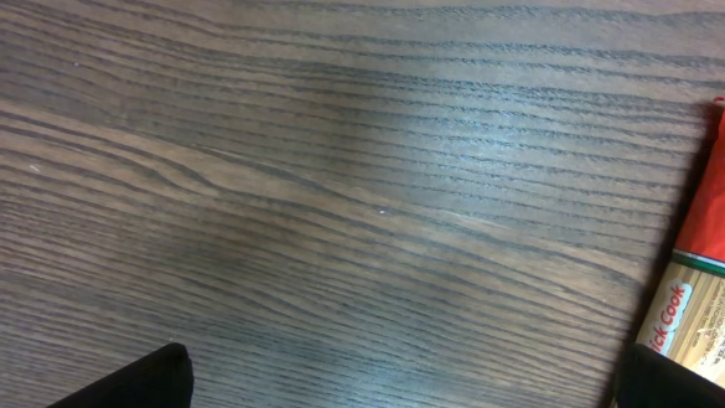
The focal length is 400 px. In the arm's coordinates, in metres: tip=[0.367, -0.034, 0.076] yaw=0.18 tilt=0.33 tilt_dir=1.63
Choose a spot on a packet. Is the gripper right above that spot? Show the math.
Packet: pixel (716, 326)
Going straight down, the gripper lands at: (388, 276)
Error right in the image: about 0.129 m
Error up in the image: about -0.013 m
Image right, in the arm's axes = (cos(yaw), sin(yaw)) = (cos(0.18), sin(0.18)) = (0.984, 0.179)
Image up, in the arm's axes = (-sin(yaw), cos(yaw)) = (-0.179, 0.984)
Move = error right * image right + error up * image up = 0.129 * (0.984, 0.179) + (-0.013) * (-0.179, 0.984) = (0.129, 0.010) m
New position = tip + move = (0.367, -0.034) + (0.129, 0.010) = (0.496, -0.024) m
Distance to move = sqrt(0.129^2 + 0.010^2) = 0.129 m
Lined up (within 0.02 m)? 0.129 >= 0.02, so no
